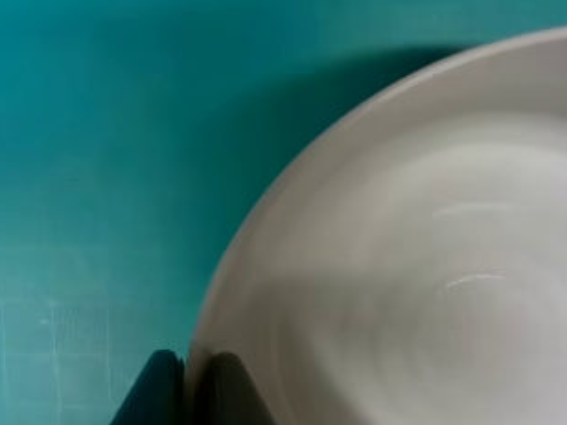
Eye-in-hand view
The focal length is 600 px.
Report the depth value at the surface at (181,337). 13.4 centimeters
depth of the white bowl near (492,262) 12.6 centimeters
What's the z-distance of the surface at (76,74) from the camera? 12.2 centimeters
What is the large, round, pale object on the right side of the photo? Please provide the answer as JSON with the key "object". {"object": "bowl"}
How far is the white bowl near (492,262) away from the surface at (131,184)? 7.5 centimeters
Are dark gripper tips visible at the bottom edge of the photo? Yes, they are visible.
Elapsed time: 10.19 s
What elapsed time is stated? The stated elapsed time is 10.19 s.
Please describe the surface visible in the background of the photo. The surface is smooth and teal, with some faint pale lines at the lower left.
